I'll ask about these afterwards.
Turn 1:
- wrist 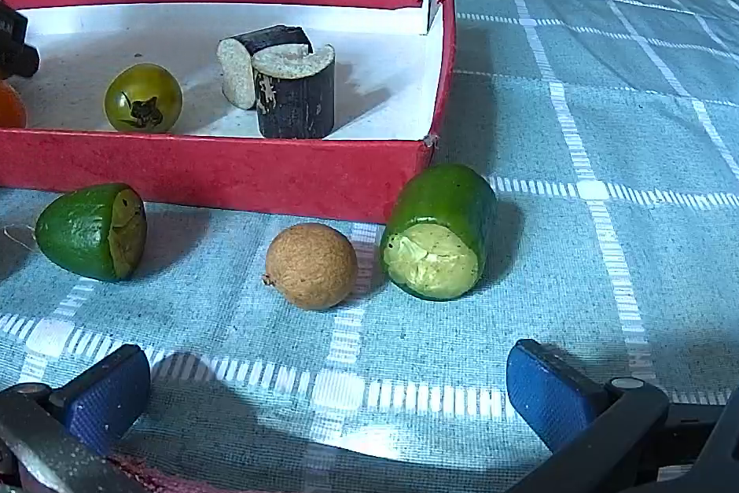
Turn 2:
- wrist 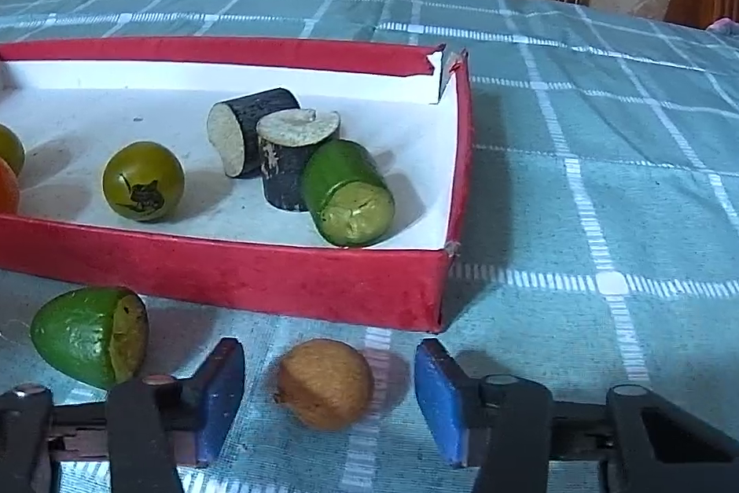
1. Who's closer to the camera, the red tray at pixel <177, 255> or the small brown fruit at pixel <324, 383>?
the small brown fruit
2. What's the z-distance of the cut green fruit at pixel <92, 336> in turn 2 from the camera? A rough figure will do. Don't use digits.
sixteen centimetres
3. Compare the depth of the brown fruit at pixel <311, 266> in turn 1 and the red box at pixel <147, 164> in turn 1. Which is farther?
the red box
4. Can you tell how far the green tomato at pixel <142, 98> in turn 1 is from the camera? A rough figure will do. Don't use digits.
twenty-three centimetres
